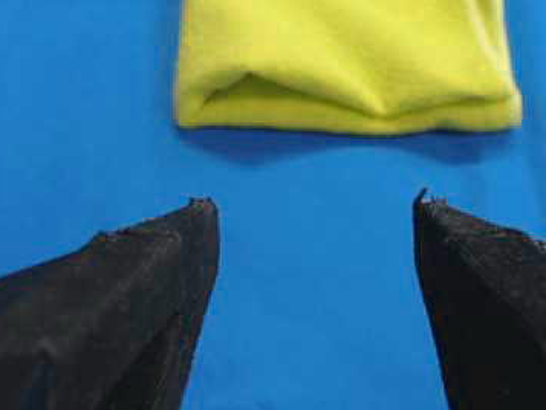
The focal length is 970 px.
Point (40, 323) sits 101 mm from the camera.
From the lens, point (282, 352) is about 351 mm away.
Weighing point (22, 306) against point (380, 113) for camera distance, the nearer is point (22, 306).
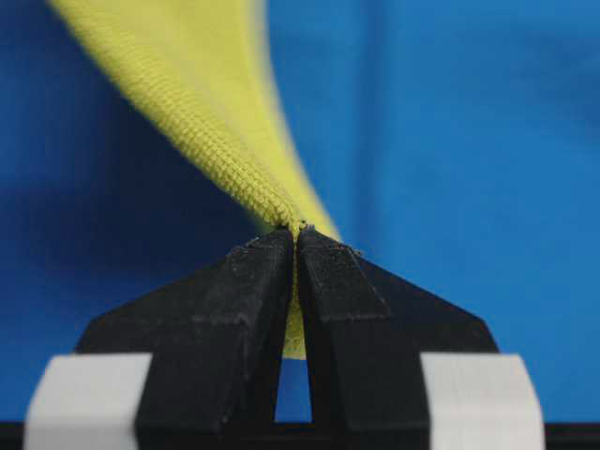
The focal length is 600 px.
Point (229, 393) sits 79 mm from the camera.
From the lens, point (482, 425) is about 69 mm away.
Weighing point (381, 299) against point (382, 166) for camera distance, the nearer is point (381, 299).
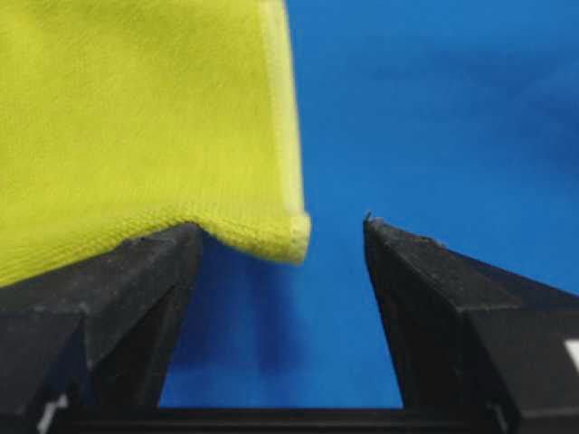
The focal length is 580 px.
Point (201, 268) sits 178 mm from the camera.
From the lens, point (330, 132) is about 189 mm away.
Weighing point (510, 223) against point (414, 329) for camera distance, the nearer is point (414, 329).
